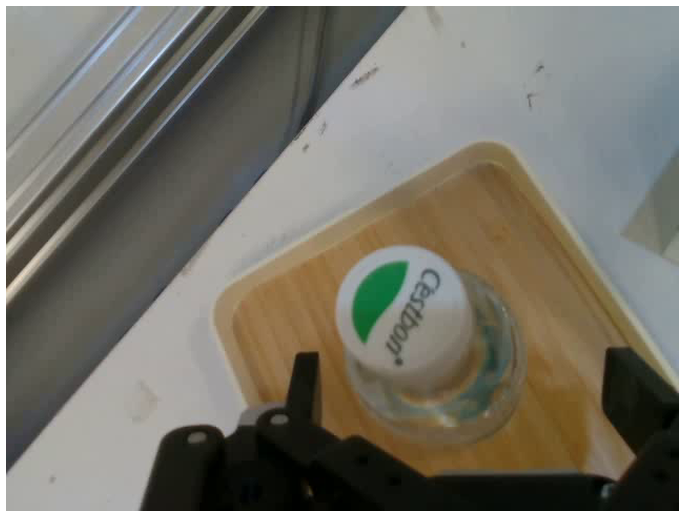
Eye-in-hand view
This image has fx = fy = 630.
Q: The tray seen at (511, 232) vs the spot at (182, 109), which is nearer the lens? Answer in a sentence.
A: The tray seen at (511, 232) is the nearer one.
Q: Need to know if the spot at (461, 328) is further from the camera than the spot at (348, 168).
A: No.
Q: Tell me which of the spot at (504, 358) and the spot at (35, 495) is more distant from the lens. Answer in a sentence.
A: My answer is the spot at (35, 495).
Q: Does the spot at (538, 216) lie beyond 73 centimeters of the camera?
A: No.
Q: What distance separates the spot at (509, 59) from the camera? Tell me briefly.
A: Around 36.9 centimeters.
